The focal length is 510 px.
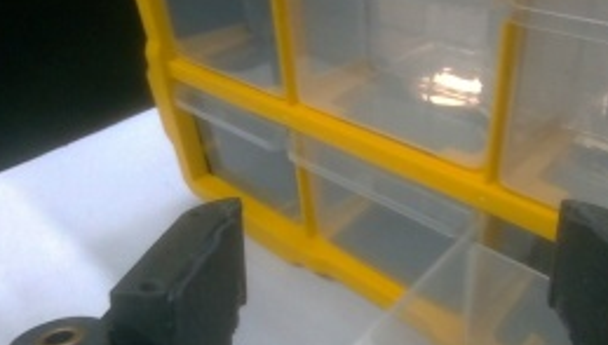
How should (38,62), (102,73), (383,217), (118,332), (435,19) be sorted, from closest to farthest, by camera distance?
(118,332) → (435,19) → (383,217) → (38,62) → (102,73)

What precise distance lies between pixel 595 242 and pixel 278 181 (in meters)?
0.268

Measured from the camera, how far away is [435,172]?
0.727 ft

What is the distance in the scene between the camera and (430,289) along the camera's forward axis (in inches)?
7.55

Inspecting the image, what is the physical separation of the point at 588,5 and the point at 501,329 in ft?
0.456

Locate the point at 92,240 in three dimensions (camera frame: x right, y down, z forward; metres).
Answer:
(-0.158, 0.052, 0.397)

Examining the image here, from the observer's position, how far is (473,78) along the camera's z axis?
0.646 ft

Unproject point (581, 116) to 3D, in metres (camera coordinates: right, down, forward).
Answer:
(0.095, -0.020, 0.168)

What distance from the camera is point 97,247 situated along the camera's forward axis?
38.9 cm

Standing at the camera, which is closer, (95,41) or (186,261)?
(186,261)

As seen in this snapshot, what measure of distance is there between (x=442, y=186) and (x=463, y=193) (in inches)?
0.42

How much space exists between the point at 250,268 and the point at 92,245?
0.127m

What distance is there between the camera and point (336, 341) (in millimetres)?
293

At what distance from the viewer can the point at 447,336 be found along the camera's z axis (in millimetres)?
213

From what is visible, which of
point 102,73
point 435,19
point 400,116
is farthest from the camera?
point 102,73

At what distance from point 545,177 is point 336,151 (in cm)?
11.1

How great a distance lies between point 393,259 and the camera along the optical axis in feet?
0.953

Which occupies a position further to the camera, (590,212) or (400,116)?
(400,116)

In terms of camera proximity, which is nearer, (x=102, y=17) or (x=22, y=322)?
(x=22, y=322)

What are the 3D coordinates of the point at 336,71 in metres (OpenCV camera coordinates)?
(0.017, -0.049, 0.254)

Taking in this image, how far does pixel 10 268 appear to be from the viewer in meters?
0.380

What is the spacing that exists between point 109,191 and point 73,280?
10.5cm

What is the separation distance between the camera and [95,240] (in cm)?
39.6
